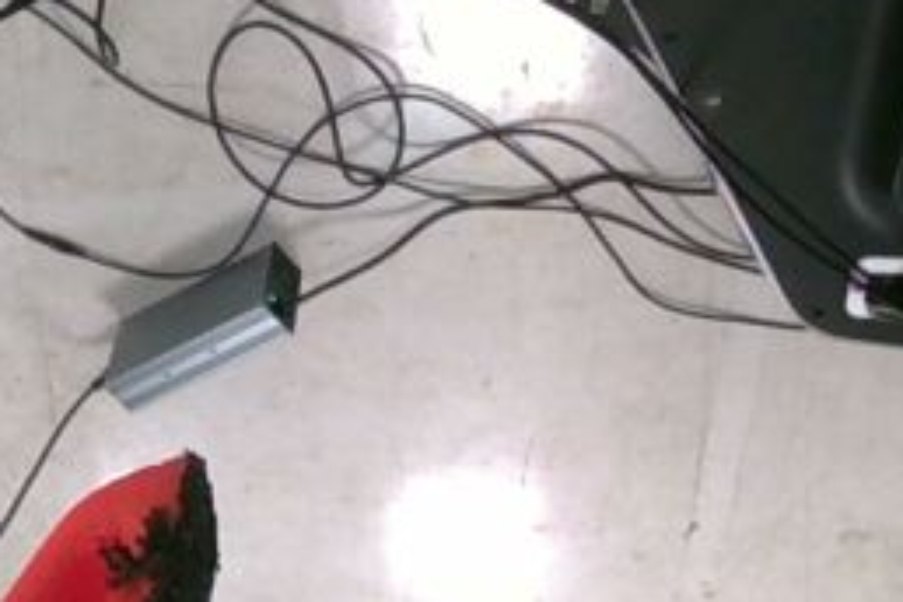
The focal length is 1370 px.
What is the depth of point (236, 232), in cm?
137.5
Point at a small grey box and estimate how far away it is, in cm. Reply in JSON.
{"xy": [243, 306], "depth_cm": 132.7}
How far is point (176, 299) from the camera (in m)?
1.400
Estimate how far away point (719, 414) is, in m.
1.535
